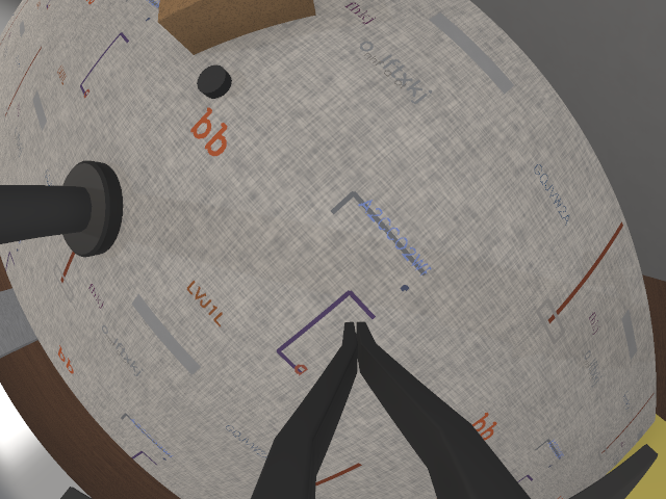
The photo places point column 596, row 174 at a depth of 0.172 metres.
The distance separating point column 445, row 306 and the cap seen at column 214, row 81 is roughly 0.240 metres.
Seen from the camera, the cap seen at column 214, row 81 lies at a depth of 0.170 metres.
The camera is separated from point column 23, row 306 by 0.231 metres.
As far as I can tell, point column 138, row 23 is 0.175 metres from the camera.
